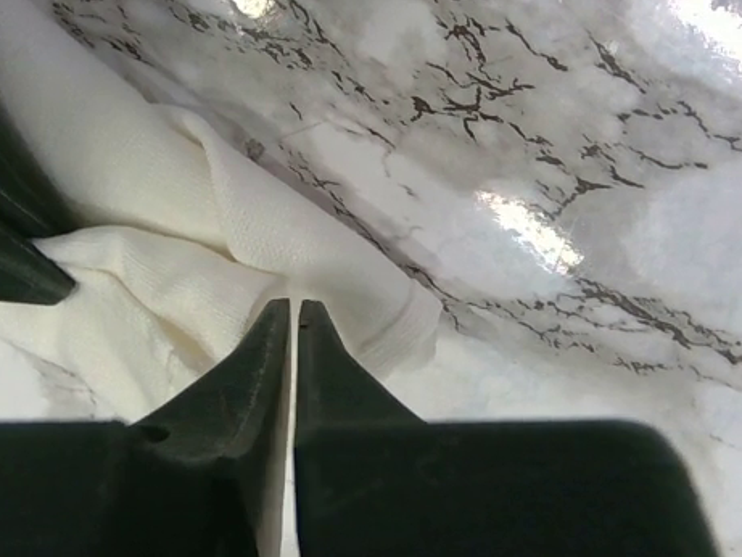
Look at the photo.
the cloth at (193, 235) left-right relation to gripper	left
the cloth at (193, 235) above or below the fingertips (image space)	above
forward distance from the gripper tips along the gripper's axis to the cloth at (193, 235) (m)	0.022
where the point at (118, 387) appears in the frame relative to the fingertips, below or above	below
